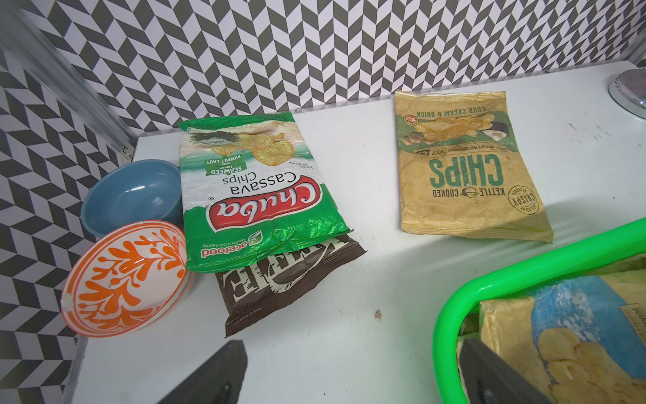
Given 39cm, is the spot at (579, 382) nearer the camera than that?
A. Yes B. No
A
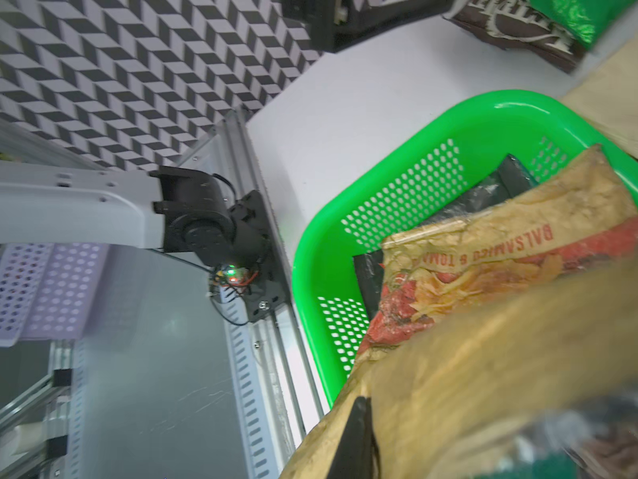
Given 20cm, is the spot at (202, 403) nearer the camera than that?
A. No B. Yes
A
